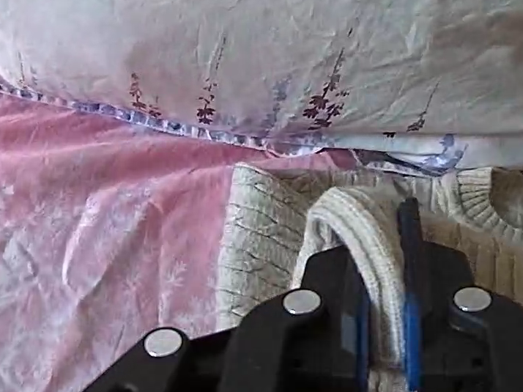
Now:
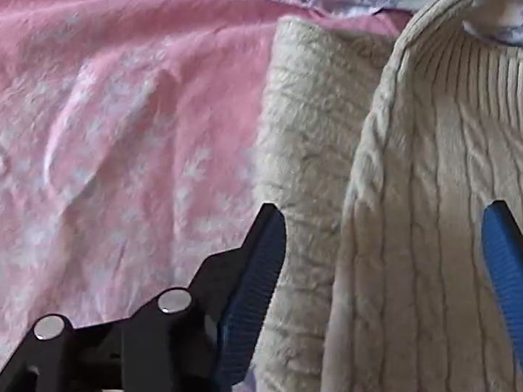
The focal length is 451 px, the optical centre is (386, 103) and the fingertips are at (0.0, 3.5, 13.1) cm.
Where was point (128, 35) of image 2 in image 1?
[122, 175]
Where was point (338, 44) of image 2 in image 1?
[277, 184]
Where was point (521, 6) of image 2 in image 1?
[440, 137]
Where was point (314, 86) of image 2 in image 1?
[258, 218]
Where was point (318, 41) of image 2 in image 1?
[261, 182]
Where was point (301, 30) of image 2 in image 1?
[248, 174]
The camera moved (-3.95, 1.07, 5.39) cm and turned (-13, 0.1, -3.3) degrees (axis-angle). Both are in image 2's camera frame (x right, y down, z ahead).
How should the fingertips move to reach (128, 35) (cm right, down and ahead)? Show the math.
Match in image 1: (122, 175)
Lens distortion: too large to triangulate
Depth ~ 17.6 cm
Right of the camera ~ -11.5 cm
Down from the camera ~ -3.0 cm
Offset = (right, down, depth) - fingertips = (-11.5, -3.0, 17.6) - (0.0, 3.5, 13.1) = (-11.5, -6.5, 4.5) cm
If I closed now, would that point be between the fingertips? no
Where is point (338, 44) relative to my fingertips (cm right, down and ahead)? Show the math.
Match in image 1: (277, 184)
Lens distortion: small
Corrected for the turn = (277, 184) rotated by (13, -0.1, 3.3) degrees = (276, 75)
Parallax in x = 276 - 338 = -62 px
Pixels from centre = 276 - 386 = -110 px
Depth = (focal length * move right - pixels from centre * move ahead) / parallax = (451 * (-3.95) - (-110) * 5.39) / (-62) = (-1781.45 - (-592.9)) / (-62) = -1188.55 / (-62) = 19.2 cm
Right of the camera = (x - centre x) * depth / focal length = (338 - 386) * 19.2 / 451 = -2.0 cm
Down from the camera = (y - centre y) * depth / focal length = (44 - 103) * 19.2 / 451 = -2.5 cm
Offset = (right, down, depth) - fingertips = (-2.0, -2.5, 19.2) - (0.0, 3.5, 13.1) = (-2.0, -6.0, 6.1) cm
If I closed now, would that point be between the fingertips? no
